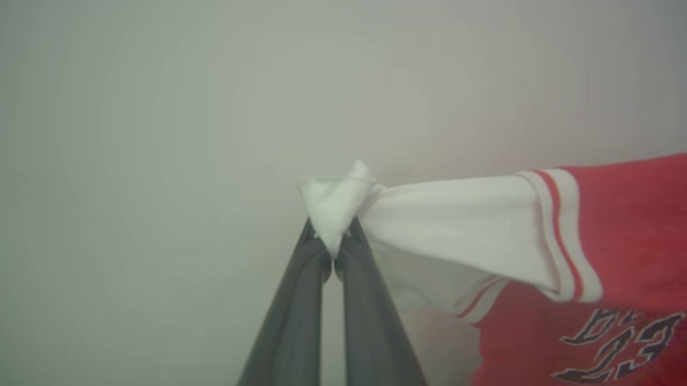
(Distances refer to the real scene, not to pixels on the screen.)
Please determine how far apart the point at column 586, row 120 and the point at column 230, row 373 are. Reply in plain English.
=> approx 58.8 centimetres
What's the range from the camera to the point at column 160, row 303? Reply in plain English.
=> Looks like 36.2 centimetres.
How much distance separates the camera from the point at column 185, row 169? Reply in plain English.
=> It's 29.3 centimetres away.
